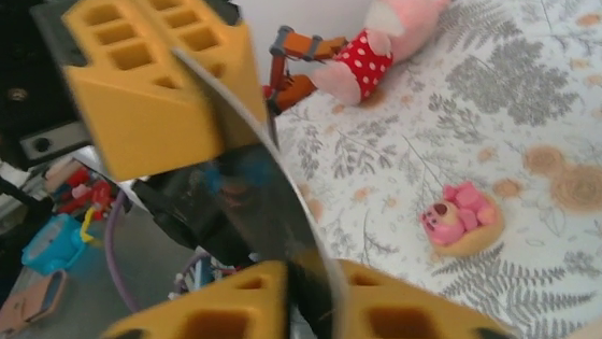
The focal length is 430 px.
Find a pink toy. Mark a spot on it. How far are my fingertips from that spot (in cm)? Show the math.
Where the fingertips would meet: at (309, 281), depth ≈ 9.4 cm
Pink toy: at (402, 19), depth ≈ 52.4 cm
Ahead = object depth - fingertip depth = 52.4 - 9.4 = 43.0 cm
Right of the fingertips ≈ 11.8 cm
Down from the fingertips ≈ -16.7 cm
Straight-line distance = √(ahead² + right² + down²) = √(43.0² + 11.8² + (-16.7)²) = 47.6 cm
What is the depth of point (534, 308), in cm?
28.4
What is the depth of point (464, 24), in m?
0.564
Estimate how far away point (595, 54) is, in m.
0.405
